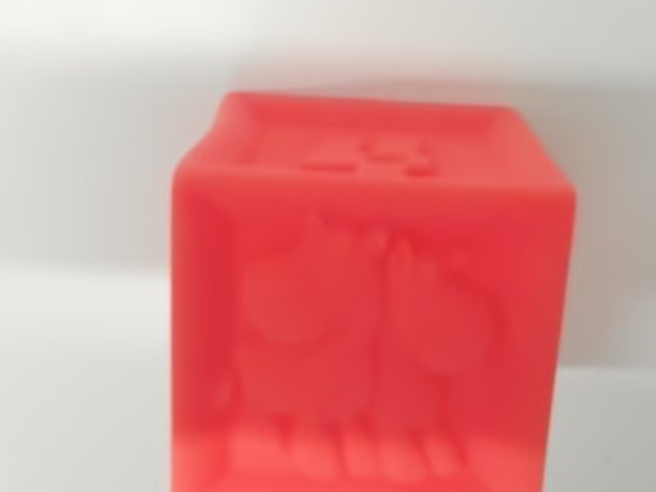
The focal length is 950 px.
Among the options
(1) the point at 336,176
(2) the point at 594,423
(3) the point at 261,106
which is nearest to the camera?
(1) the point at 336,176

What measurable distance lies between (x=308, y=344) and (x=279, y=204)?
2.0cm

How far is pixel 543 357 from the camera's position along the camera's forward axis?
0.132 m

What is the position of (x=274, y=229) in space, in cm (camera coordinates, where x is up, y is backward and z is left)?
(0.2, -12.7, 0.7)

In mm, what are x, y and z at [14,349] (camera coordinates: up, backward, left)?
(-20, -195, 62)

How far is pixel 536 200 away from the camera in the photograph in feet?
0.411

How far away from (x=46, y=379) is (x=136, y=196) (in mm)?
44

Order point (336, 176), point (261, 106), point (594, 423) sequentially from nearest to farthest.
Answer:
1. point (336, 176)
2. point (261, 106)
3. point (594, 423)

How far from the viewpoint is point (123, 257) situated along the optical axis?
187 millimetres

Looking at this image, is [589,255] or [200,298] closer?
[200,298]

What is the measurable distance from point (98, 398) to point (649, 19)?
13.0 cm

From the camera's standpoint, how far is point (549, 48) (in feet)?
0.555

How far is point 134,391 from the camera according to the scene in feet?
0.648

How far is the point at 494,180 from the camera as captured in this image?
12.8cm

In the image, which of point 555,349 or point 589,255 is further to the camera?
point 589,255

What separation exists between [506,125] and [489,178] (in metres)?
0.036

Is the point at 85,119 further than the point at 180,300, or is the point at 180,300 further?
the point at 85,119

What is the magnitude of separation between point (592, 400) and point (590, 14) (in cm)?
7.8

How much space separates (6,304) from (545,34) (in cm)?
11.6

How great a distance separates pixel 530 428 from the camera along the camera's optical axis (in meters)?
0.136

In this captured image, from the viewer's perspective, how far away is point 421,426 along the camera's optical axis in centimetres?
13.6

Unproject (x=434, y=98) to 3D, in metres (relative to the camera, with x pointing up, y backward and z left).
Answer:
(0.027, -0.173, -0.020)

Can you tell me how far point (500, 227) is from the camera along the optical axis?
12.7 centimetres
